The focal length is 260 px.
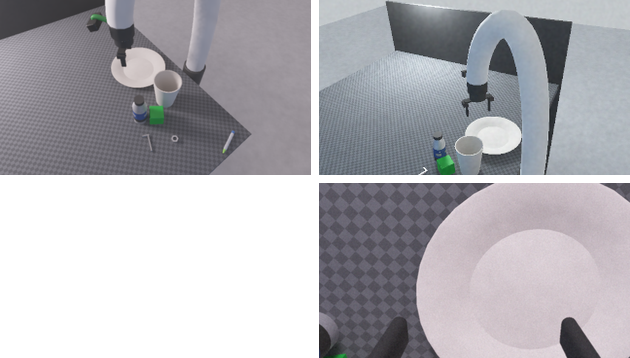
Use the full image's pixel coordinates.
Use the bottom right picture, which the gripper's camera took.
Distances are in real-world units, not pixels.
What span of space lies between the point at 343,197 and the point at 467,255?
11.8 centimetres

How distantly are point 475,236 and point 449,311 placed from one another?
2.99 inches

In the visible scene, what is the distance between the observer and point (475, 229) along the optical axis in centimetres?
21.8

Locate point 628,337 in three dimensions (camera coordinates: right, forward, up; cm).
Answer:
(14.6, 24.3, -6.3)

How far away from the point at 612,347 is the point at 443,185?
0.716 feet

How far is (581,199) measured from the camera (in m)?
0.204

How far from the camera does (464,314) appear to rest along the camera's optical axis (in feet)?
0.822

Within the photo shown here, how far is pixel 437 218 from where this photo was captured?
0.228 meters

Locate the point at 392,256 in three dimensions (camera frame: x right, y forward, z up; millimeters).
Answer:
(-76, 241, 13)

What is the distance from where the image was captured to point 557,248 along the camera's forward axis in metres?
0.230

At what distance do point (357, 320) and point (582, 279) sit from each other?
223 millimetres

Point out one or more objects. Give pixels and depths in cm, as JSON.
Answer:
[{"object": "plate", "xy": [538, 275], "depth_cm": 23.9}]

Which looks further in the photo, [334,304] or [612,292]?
[334,304]

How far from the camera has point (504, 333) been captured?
26.0 centimetres

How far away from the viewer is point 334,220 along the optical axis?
0.231 m

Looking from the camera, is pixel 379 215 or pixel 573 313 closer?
pixel 379 215

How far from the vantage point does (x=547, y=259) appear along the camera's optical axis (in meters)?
0.233
